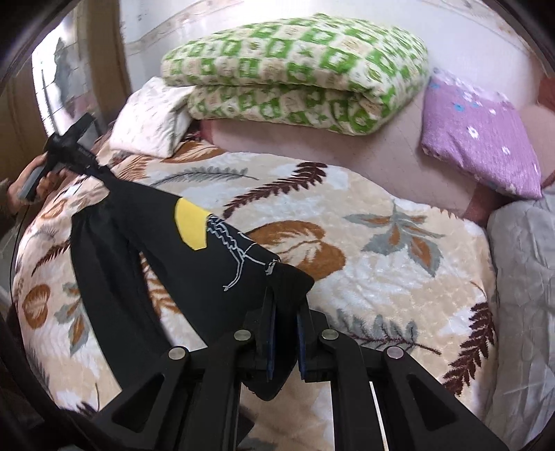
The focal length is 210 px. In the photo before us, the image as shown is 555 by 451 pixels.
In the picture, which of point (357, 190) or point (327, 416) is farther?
point (357, 190)

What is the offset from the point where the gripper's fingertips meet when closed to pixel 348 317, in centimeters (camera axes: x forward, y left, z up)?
(8.1, -6.9, -4.8)

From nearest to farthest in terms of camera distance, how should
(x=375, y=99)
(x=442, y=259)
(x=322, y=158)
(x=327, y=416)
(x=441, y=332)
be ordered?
(x=327, y=416) < (x=441, y=332) < (x=375, y=99) < (x=442, y=259) < (x=322, y=158)

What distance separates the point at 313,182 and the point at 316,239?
14.5 centimetres

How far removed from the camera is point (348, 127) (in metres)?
0.280

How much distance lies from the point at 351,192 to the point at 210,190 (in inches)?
10.10

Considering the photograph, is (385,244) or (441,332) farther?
(385,244)

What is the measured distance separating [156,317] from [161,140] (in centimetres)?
46.2

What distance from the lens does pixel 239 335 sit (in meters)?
0.078

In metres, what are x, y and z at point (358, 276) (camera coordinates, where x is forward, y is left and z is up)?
(0.244, -0.091, -0.046)

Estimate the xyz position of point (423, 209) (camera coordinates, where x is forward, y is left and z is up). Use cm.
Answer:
(32.4, -25.3, 5.2)

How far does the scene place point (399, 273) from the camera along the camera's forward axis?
0.241 meters

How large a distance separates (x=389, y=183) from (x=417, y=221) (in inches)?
3.76

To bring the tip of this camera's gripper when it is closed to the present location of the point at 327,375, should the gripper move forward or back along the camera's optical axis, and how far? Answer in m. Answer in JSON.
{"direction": "back", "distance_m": 0.065}

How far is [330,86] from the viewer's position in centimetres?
23.3

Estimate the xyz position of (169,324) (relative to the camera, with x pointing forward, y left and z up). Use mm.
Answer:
(211, 134, -101)

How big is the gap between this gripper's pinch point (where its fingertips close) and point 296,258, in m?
0.140

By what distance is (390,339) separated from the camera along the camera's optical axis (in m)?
0.186

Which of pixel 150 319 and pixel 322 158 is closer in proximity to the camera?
pixel 150 319

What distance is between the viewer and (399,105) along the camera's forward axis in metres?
0.224

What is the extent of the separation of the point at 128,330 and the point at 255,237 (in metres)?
0.215

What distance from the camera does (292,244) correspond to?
0.932 ft

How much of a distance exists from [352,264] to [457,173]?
268mm

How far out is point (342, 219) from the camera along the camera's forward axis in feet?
1.035

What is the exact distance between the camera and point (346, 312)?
21.4 centimetres

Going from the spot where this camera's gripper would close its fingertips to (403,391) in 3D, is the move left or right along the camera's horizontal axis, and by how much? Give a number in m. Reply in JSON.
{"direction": "right", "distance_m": 0.036}

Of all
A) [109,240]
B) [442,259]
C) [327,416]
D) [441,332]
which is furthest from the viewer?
[109,240]
